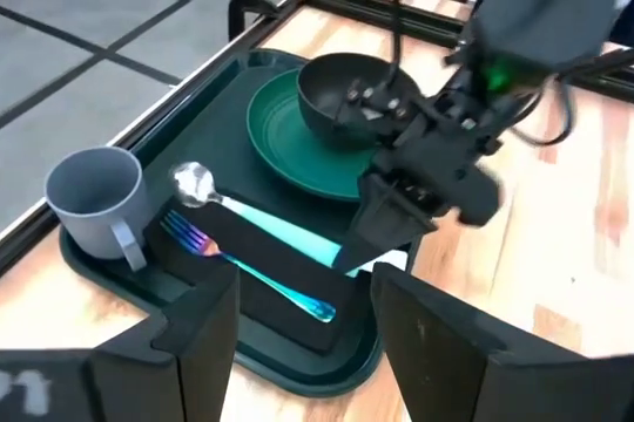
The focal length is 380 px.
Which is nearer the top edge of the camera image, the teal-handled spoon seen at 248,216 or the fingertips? the teal-handled spoon seen at 248,216
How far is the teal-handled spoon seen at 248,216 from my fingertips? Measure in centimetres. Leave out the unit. 33.7
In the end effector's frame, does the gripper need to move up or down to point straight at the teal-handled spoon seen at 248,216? down
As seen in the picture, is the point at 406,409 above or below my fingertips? below
